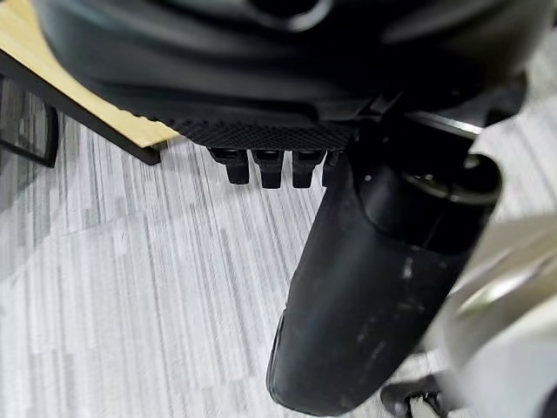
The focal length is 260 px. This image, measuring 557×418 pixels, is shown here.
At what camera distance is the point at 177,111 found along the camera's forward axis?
0.202ft

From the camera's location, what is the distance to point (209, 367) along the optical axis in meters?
0.624

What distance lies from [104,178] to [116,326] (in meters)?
0.436

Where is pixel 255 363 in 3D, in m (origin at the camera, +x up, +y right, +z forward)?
(-0.327, -0.082, 0.606)

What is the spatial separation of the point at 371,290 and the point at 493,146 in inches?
29.10

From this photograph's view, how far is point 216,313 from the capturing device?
0.649m

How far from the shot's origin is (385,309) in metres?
0.063

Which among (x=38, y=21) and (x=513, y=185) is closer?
(x=38, y=21)

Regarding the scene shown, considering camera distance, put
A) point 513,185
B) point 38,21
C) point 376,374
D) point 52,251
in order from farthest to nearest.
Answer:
1. point 52,251
2. point 513,185
3. point 376,374
4. point 38,21

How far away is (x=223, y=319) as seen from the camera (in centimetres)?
64.3

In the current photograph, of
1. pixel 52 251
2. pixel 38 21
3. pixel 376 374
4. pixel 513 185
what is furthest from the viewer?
pixel 52 251

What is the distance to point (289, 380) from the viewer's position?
0.301 feet

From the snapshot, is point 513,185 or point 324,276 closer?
point 324,276

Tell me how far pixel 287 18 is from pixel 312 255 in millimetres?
50

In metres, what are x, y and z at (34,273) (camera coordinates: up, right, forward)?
(-0.158, -0.764, 0.780)

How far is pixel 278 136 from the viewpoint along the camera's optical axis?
0.078m

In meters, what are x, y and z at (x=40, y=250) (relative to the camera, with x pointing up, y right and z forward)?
(-0.090, -0.759, 0.794)

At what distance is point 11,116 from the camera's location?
3.074 ft

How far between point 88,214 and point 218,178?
0.421m

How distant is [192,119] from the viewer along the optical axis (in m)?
0.067

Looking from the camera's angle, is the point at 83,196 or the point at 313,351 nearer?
the point at 313,351

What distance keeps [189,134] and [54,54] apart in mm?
33

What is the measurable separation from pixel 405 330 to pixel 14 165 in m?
1.307
